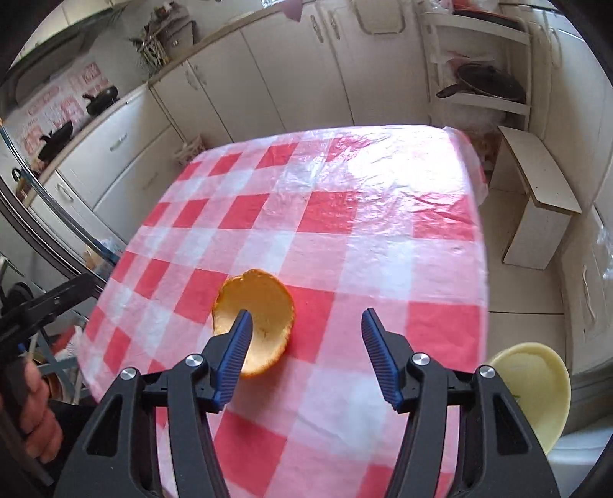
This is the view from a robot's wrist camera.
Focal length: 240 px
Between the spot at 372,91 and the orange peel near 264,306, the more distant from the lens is the spot at 372,91.
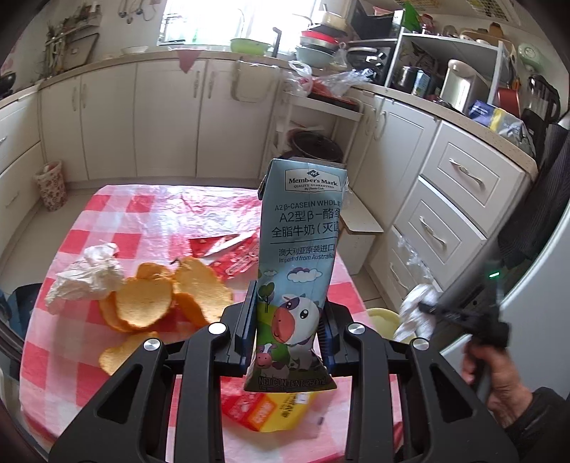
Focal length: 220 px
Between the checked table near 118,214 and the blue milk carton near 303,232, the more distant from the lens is the checked table.
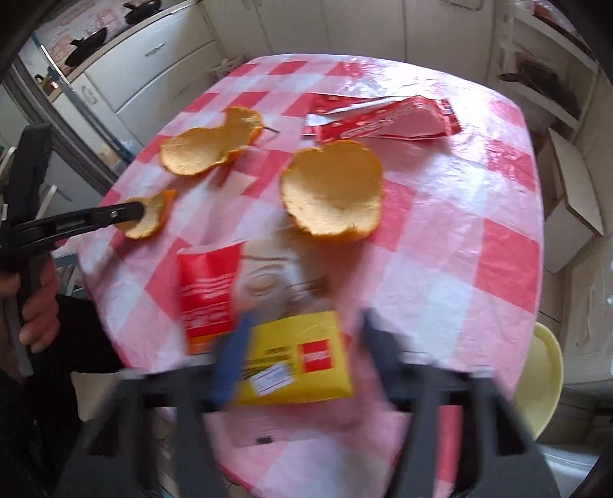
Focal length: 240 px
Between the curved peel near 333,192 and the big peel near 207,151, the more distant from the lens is the big peel.
